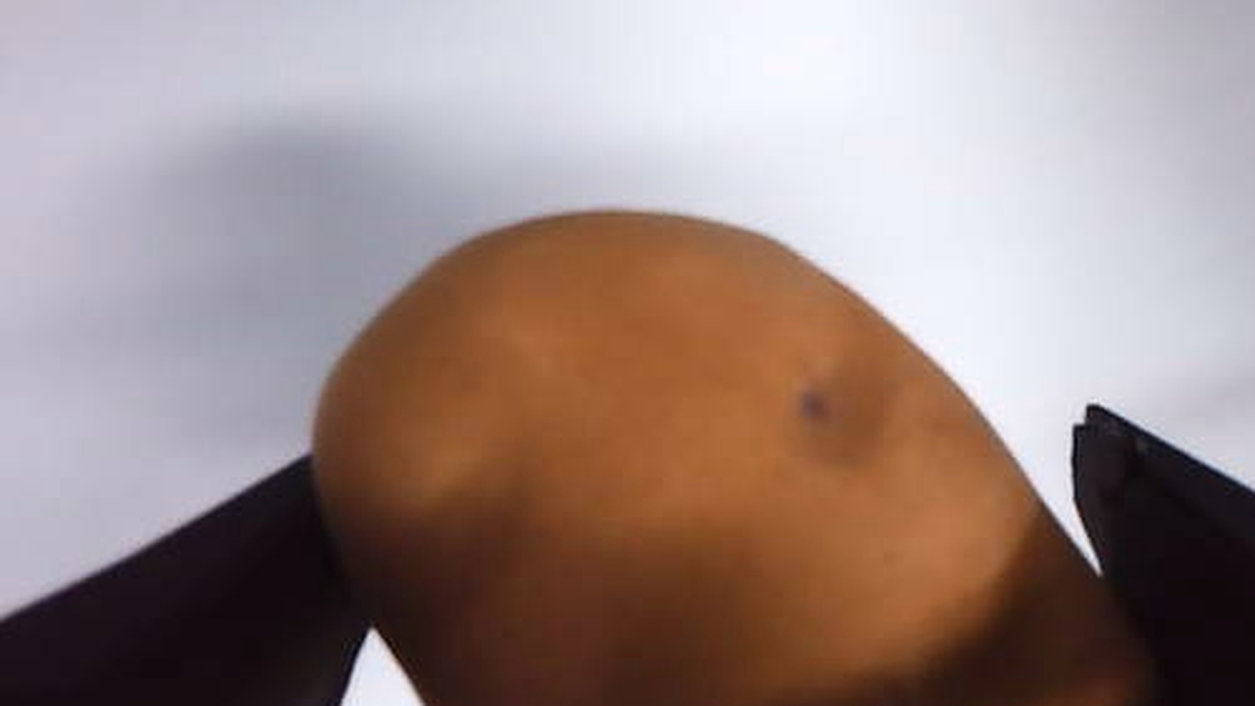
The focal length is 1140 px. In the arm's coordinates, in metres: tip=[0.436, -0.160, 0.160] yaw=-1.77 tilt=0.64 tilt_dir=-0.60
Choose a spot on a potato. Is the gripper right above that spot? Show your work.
Potato: at (724, 528)
Where the gripper would land: (741, 448)
Offset right in the image ≈ -0.012 m
Offset up in the image ≈ -0.007 m
Image right, in the arm's axes = (cos(yaw), sin(yaw)) = (cos(-1.77), sin(-1.77)) = (-0.198, -0.980)
Image up, in the arm's axes = (-sin(yaw), cos(yaw)) = (0.980, -0.198)
Move = offset right × image right + offset up × image up = -0.012 × (-0.198, -0.980) + (-0.007) × (0.980, -0.198) = (-0.004, 0.013) m
New position = tip + move = (0.436, -0.160) + (-0.004, 0.013) = (0.432, -0.147) m
Length of the move = √((-0.004)² + 0.013²) = 0.014 m
Lined up (within 0.02 m)? 0.014 < 0.02, so yes
